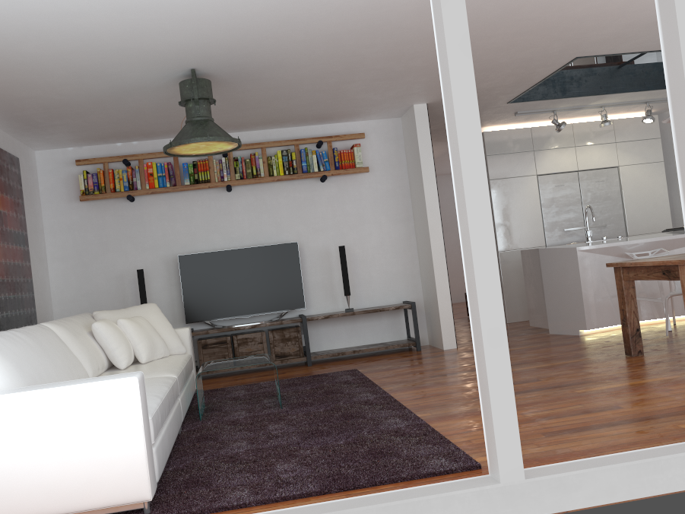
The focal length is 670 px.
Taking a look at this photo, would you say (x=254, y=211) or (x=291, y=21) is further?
(x=254, y=211)

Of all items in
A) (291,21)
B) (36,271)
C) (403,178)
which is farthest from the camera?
(403,178)

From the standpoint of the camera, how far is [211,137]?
470cm

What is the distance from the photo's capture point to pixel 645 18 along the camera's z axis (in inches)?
198

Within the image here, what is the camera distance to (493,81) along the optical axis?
6.34 metres

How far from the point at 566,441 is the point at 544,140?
20.1 feet

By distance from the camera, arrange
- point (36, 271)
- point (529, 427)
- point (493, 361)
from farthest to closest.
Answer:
point (36, 271) → point (529, 427) → point (493, 361)

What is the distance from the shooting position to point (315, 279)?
23.6 ft

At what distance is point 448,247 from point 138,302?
759cm

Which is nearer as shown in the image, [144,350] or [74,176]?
[144,350]

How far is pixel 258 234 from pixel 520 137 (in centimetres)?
372

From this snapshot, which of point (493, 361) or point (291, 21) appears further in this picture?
point (291, 21)

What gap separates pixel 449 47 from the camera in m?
2.30

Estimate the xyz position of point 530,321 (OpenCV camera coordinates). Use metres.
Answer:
(2.08, 0.71, 7.54)

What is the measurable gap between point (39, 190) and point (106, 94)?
6.93 feet

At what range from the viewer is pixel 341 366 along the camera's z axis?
21.5 feet

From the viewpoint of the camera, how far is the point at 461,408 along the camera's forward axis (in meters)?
4.17

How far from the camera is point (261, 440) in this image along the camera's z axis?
385 cm

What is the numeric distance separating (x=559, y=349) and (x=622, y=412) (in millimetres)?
2404

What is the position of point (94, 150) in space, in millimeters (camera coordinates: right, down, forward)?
(-2559, -1095, 6905)

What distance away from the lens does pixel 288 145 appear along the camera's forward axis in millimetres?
7084

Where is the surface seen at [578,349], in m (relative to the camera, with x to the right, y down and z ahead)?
(2.05, 0.80, 5.89)

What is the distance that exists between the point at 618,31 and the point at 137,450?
4.64 m
